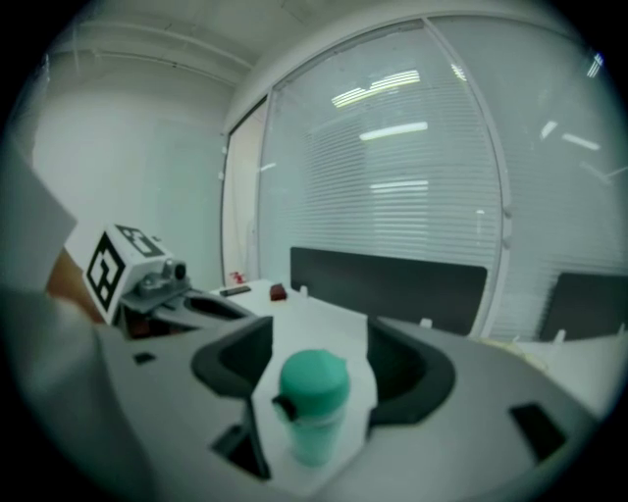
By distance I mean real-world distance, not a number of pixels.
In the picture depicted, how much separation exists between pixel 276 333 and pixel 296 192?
0.670m

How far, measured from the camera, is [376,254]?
53.4 centimetres

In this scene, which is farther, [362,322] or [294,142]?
[294,142]

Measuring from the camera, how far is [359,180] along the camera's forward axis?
557 mm

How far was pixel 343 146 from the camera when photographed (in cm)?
58.4

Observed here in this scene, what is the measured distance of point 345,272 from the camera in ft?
1.904

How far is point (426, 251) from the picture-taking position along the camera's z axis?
42.7cm

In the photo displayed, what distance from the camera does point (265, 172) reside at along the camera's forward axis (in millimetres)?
949

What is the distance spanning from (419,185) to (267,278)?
38.67 inches

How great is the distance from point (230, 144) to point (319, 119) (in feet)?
5.265

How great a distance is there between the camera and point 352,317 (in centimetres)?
54.1

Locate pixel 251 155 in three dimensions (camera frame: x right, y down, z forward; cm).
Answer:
(-104.2, -146.4, 201.8)

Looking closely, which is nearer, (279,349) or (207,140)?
(279,349)

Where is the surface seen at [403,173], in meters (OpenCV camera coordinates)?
(0.311, -0.266, 0.452)

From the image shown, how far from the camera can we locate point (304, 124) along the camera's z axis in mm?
713

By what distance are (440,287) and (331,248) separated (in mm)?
443

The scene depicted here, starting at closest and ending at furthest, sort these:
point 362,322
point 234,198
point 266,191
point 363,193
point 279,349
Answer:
point 279,349 < point 362,322 < point 363,193 < point 266,191 < point 234,198

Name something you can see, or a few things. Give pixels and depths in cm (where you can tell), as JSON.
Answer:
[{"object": "green lid", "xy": [314, 377], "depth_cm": 8.8}, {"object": "travel cup", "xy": [314, 440]}]
